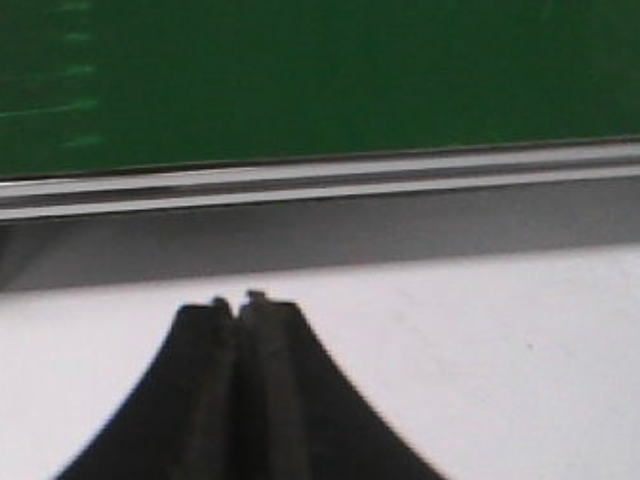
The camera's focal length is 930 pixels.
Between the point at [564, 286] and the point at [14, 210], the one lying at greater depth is the point at [564, 286].
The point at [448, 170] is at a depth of 32.2 cm.
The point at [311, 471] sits 8.0 cm from the camera.
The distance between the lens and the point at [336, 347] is 35.0 cm.
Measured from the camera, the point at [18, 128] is 29.1 cm away.
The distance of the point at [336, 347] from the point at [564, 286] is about 9.7 cm.
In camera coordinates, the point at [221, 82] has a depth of 31.5 cm.
